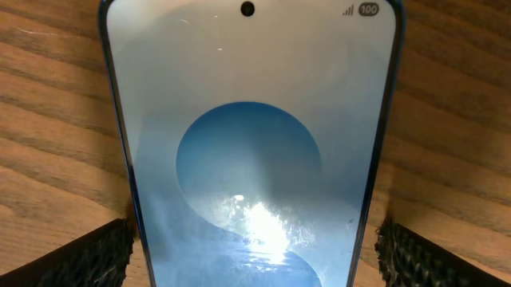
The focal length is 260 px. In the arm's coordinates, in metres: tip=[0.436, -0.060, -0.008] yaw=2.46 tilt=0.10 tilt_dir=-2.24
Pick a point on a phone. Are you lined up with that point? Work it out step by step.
Phone: at (252, 80)
Spot straight below the gripper: (254, 235)
Error right in the image ≈ -0.001 m
Error up in the image ≈ 0.056 m
Image right, in the arm's axes = (cos(yaw), sin(yaw)) = (cos(2.46), sin(2.46)) = (-0.777, 0.630)
Image up, in the arm's axes = (-sin(yaw), cos(yaw)) = (-0.630, -0.777)
Move = error right × image right + error up × image up = -0.001 × (-0.777, 0.630) + 0.056 × (-0.630, -0.777) = (-0.035, -0.044) m
Goal = tip + move = (0.436, -0.060) + (-0.035, -0.044) = (0.401, -0.104) m
Distance to move = √((-0.035)² + (-0.044)²) = 0.056 m
Lined up (within 0.02 m)? 0.056 ≥ 0.02, so no
